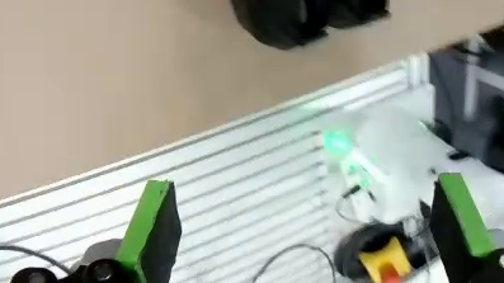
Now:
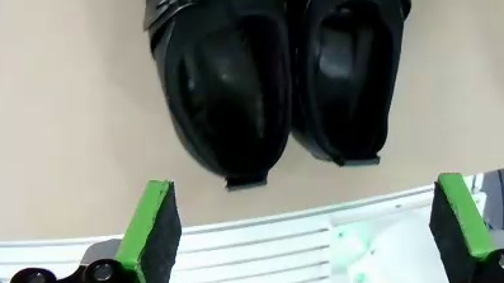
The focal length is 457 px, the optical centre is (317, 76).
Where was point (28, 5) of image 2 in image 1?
out of view
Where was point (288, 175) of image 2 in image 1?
[302, 63]
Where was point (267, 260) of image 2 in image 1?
[274, 170]
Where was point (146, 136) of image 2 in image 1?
[203, 44]
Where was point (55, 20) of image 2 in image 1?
out of view
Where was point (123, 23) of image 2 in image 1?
out of view
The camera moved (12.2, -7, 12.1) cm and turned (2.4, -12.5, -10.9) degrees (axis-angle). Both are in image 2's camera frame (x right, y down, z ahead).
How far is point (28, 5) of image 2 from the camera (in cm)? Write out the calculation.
Match in image 1: out of view, so can't triangulate
Depth by eye ≈ 27.4 cm
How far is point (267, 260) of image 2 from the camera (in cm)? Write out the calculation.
Match in image 1: (274, 170)
Lens distortion: too large to triangulate
Depth by eye ≈ 57.6 cm
